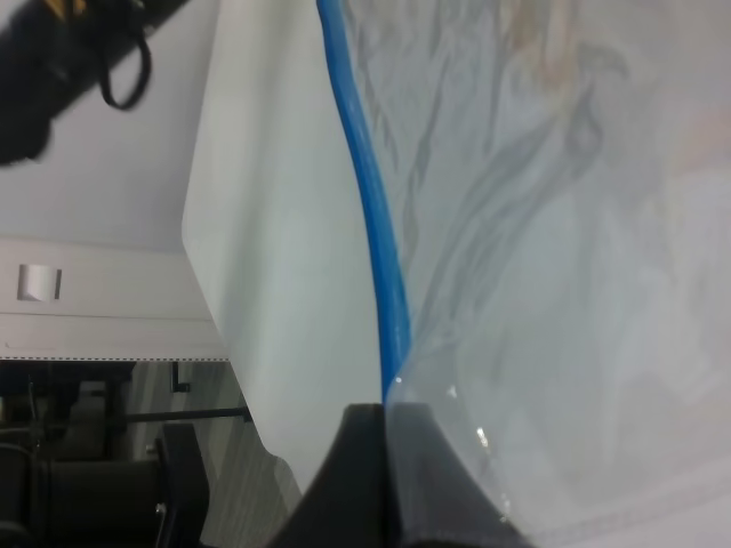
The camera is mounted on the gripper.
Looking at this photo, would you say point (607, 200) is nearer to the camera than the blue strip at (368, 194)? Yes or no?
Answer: yes
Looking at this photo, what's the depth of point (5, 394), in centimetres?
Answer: about 259.0 cm
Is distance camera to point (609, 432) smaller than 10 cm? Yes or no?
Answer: no
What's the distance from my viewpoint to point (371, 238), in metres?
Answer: about 0.371 m
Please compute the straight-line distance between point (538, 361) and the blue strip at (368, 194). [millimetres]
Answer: about 148 mm
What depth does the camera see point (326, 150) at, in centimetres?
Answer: about 42.4 cm
